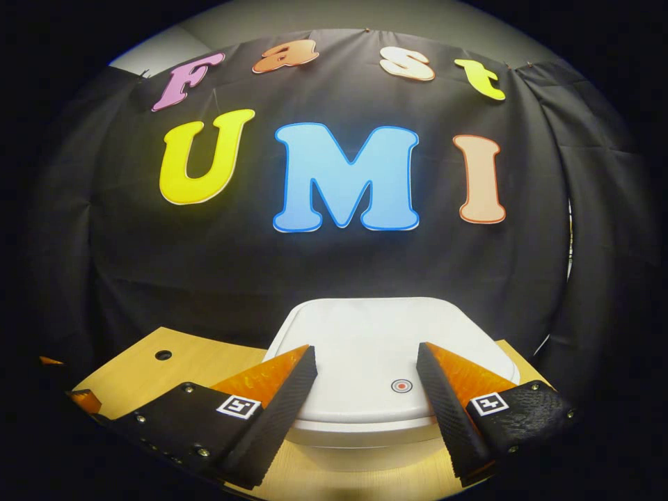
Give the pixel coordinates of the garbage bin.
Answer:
(366, 435)

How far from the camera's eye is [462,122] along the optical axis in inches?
17.75

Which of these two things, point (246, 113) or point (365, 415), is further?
point (246, 113)

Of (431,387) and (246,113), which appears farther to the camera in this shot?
(246,113)

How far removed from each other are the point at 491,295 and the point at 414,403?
595 millimetres

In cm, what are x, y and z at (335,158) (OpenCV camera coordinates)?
(-0.4, -23.5, 46.6)

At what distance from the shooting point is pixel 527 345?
20.56 inches

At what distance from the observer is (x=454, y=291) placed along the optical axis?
515mm

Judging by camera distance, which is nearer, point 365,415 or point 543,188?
point 365,415

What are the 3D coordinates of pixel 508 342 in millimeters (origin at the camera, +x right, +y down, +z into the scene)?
(592, 369, 530)

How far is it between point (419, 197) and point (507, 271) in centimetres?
37.8

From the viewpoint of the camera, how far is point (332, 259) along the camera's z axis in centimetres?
49.9

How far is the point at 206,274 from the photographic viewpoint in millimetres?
506

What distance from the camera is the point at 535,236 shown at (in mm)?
481

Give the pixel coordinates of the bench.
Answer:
(129,372)

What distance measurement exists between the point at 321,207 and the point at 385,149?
21.8 cm

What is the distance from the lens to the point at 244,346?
535mm

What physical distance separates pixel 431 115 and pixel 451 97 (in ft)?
0.436

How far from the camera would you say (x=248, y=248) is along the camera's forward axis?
497 millimetres
